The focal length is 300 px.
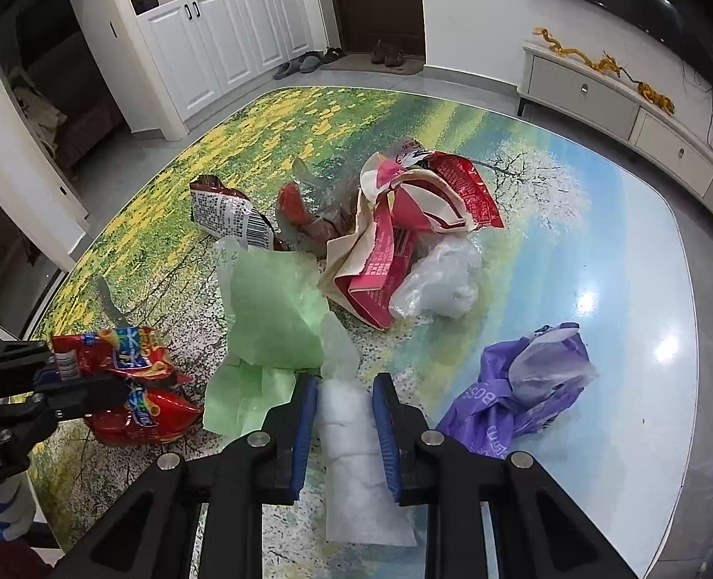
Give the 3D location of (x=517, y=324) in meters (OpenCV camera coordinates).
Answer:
(0.088, 0.018, 0.147)

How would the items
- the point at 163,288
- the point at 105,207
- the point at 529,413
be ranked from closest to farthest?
the point at 529,413 < the point at 163,288 < the point at 105,207

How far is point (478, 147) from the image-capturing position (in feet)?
0.783

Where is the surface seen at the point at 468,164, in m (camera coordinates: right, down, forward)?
(0.072, -0.081, 0.171)

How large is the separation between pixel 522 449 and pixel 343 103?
379 mm

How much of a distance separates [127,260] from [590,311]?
1.211ft

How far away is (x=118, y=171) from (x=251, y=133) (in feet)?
6.656

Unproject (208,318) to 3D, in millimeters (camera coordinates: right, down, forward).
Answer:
(-93, 17, 171)

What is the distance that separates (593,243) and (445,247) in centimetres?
13.9

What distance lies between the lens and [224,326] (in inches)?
6.53

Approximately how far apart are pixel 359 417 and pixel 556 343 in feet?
0.254

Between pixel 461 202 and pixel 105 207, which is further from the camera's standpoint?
pixel 105 207

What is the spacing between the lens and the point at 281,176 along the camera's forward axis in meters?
0.241

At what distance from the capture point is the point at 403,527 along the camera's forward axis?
75 mm

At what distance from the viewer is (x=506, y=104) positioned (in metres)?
1.279

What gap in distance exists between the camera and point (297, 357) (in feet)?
0.373

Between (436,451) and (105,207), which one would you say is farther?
(105,207)

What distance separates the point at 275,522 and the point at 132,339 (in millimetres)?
114

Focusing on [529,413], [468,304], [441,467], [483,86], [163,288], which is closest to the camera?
[441,467]

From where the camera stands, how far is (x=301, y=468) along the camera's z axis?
0.071 metres

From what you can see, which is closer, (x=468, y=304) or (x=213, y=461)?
(x=213, y=461)

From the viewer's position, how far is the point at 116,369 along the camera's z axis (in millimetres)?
101

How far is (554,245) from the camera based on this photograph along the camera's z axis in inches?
6.77
